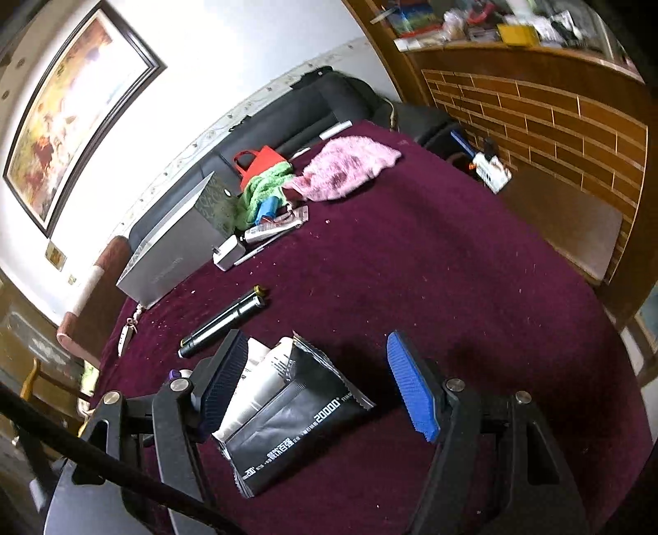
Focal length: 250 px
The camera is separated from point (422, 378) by 78 mm.
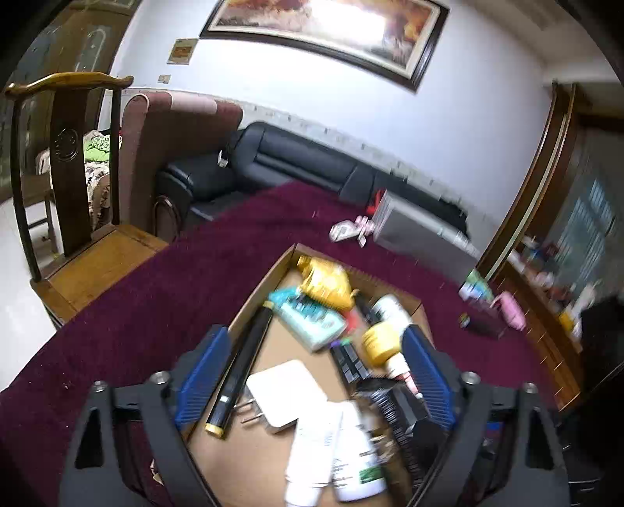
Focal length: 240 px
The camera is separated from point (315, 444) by 122 mm.
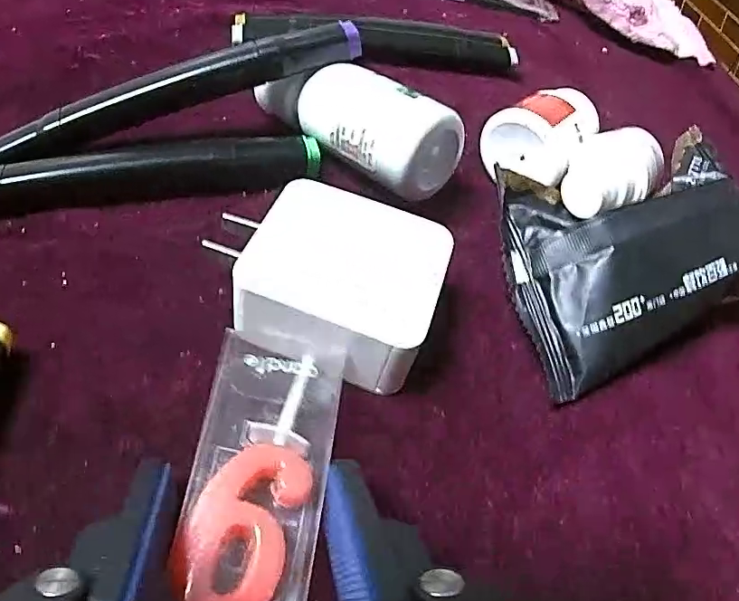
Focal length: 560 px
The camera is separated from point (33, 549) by 99 mm.
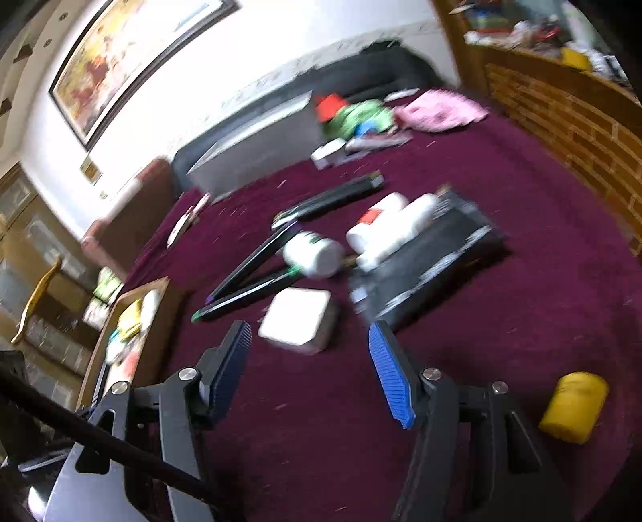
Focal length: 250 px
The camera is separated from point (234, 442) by 161 mm.
